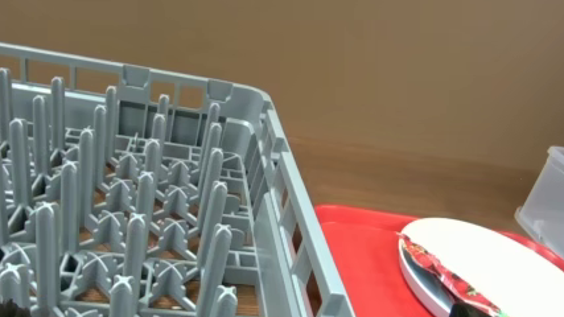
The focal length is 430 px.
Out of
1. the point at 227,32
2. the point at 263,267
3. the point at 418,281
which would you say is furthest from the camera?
the point at 227,32

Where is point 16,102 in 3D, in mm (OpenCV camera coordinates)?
(-279, -59, 425)

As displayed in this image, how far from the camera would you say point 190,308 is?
0.296 m

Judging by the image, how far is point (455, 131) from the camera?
27.97 inches

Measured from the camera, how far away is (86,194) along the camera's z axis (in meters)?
0.348

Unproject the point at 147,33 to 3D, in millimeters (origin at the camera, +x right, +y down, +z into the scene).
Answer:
(-177, -163, 551)

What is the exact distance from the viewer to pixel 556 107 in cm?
72.4

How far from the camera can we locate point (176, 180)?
0.433m

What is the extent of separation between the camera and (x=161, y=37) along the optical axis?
1.829 ft

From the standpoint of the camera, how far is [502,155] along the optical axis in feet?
2.462

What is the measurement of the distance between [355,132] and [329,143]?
0.045 meters

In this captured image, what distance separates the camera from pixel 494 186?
0.674 meters

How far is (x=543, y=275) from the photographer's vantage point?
0.452m

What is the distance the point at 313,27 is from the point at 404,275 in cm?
34.8

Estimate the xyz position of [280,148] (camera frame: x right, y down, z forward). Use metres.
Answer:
(-0.002, -0.009, 0.386)

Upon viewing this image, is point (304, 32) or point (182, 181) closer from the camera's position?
point (182, 181)

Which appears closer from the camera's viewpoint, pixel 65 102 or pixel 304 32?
pixel 65 102

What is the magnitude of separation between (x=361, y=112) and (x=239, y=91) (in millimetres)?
244

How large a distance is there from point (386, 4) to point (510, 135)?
318mm

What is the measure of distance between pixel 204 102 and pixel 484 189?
0.436 m

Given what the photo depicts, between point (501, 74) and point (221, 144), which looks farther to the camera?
point (501, 74)

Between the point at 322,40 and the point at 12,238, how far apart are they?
1.486 feet

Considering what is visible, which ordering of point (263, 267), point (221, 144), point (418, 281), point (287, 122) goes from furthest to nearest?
point (287, 122) → point (221, 144) → point (418, 281) → point (263, 267)
